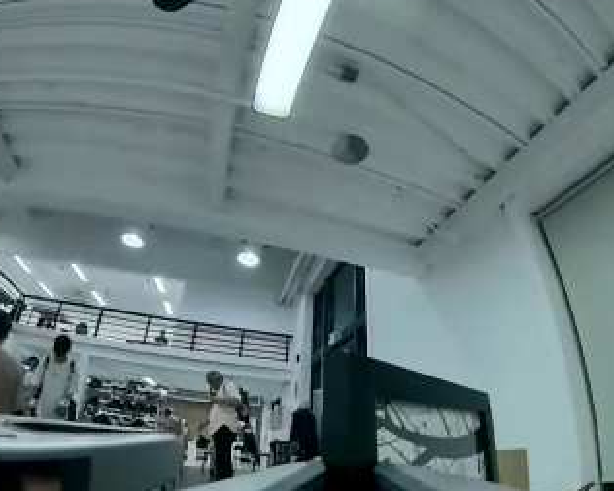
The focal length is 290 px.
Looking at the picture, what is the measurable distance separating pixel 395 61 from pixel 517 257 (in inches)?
57.87

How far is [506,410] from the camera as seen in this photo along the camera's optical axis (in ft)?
4.580

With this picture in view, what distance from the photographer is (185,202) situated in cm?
226.6

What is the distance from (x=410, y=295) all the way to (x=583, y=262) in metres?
1.716

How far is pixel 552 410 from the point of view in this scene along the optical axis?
1103 mm

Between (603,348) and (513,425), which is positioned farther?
(513,425)

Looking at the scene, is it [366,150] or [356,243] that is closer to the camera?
[366,150]

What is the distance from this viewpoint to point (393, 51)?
4.893 ft

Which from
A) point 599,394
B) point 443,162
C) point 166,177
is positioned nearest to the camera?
point 599,394

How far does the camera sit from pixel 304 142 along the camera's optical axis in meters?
2.030

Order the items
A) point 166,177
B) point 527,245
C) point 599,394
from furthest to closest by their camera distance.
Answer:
point 166,177
point 527,245
point 599,394

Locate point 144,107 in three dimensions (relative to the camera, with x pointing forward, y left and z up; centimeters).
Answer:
(181.9, 105.1, 92.4)

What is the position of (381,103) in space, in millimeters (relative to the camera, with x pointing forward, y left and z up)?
(1751, -434, 888)

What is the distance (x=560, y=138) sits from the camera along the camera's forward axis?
1.471m

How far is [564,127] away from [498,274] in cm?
110.8

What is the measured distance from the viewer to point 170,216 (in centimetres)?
228.5

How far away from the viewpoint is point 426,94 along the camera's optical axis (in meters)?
1.660

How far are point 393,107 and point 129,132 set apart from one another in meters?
1.769

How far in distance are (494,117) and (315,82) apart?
1.147 m

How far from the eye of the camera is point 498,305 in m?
1.766

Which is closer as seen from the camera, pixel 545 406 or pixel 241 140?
pixel 545 406

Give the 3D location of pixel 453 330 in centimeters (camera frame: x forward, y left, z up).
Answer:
(212.4, -119.9, -66.7)

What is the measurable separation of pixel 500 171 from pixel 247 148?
1.840 m
